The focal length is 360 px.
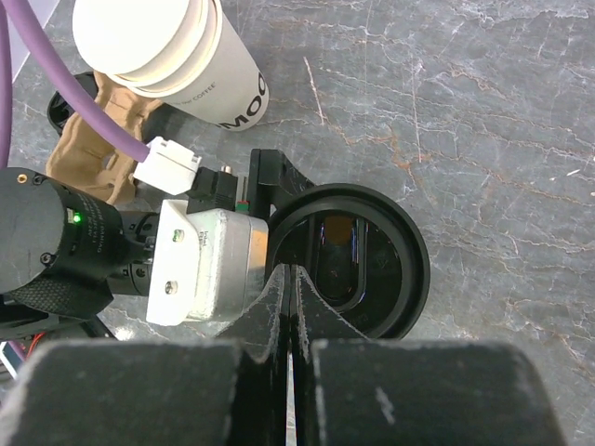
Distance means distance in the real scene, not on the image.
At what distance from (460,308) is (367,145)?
0.15 metres

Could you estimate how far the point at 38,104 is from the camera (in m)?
0.45

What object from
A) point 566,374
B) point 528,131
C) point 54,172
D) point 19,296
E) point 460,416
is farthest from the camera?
point 54,172

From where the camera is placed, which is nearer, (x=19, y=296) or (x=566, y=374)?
(x=19, y=296)

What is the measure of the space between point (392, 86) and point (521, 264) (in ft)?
0.56

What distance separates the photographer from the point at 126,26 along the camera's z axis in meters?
0.21

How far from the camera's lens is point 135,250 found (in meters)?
0.21

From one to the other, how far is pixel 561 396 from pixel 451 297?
0.09 metres

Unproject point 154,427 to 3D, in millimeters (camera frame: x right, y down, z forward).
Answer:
(-11, 17, 29)

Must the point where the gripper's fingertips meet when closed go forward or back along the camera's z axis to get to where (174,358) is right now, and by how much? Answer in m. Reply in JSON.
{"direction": "back", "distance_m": 0.116}

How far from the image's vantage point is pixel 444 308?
27.1 centimetres

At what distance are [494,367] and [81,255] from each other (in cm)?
18.1

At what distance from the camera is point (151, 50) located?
0.21m

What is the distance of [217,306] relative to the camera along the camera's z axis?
0.13 meters

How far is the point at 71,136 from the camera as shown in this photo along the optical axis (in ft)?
1.18

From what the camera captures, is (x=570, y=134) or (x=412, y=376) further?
(x=570, y=134)

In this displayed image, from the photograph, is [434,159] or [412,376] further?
[434,159]

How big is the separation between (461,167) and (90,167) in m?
0.36

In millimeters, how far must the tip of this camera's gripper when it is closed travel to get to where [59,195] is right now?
108

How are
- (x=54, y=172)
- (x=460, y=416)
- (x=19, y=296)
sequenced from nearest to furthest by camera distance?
(x=460, y=416)
(x=19, y=296)
(x=54, y=172)

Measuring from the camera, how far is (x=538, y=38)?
269mm

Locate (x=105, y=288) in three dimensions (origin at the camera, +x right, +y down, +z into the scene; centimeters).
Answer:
(-10.6, 3.6, 20.1)

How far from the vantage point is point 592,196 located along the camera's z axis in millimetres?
248

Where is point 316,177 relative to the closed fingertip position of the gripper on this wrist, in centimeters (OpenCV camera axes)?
(2.0, -6.1, 16.7)

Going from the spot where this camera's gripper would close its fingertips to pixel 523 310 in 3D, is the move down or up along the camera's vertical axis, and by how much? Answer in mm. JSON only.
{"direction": "down", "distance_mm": 41}

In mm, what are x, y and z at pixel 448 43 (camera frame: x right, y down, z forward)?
(123, -146, 291)

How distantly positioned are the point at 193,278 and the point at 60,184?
8.6cm
